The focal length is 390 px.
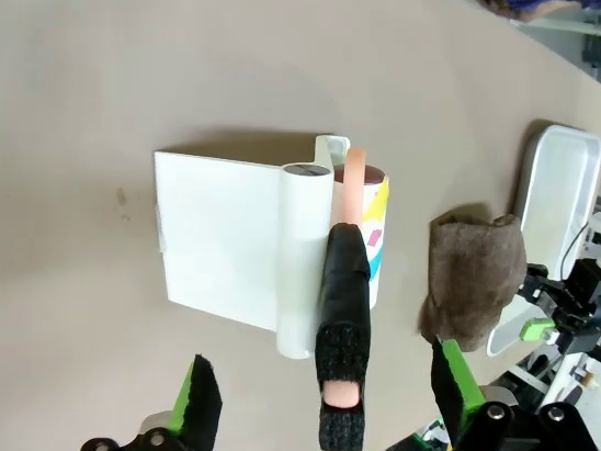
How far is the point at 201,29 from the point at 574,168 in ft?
2.12

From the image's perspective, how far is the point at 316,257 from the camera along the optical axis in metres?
0.20

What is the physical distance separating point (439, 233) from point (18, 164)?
1.209 feet

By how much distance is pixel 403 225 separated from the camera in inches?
14.56

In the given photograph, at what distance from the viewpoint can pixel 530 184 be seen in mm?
447

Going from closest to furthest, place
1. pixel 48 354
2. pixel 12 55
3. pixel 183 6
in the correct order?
pixel 12 55 < pixel 183 6 < pixel 48 354

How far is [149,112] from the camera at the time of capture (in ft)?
0.71

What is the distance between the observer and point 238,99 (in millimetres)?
244

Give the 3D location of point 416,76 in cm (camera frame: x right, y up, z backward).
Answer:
(9.8, 13.0, -31.6)

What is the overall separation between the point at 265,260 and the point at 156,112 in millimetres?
110

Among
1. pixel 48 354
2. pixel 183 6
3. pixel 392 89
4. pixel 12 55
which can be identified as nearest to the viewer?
pixel 12 55

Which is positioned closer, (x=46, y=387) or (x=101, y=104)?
(x=101, y=104)

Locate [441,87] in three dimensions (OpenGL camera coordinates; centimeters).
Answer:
(12.8, 13.0, -33.7)

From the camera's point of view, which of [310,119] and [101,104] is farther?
[310,119]

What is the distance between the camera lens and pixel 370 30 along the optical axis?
0.906ft

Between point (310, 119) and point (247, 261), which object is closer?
point (247, 261)

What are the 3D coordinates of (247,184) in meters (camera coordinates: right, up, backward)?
(-0.028, 0.022, -0.208)

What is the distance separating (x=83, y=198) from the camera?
212 mm

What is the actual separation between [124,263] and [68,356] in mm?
81

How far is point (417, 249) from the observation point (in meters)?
0.39

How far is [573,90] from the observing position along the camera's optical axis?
496mm

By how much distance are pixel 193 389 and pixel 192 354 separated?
0.635ft

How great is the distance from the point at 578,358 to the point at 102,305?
2393 millimetres
